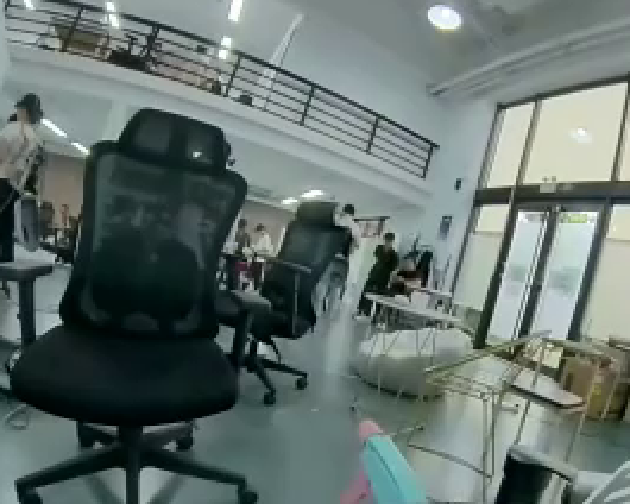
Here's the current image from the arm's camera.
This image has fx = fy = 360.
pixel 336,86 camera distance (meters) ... 5.97
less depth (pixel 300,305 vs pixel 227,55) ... pixel 300,305
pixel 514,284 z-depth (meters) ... 4.31
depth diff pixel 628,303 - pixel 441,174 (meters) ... -3.14
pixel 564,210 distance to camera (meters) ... 3.88
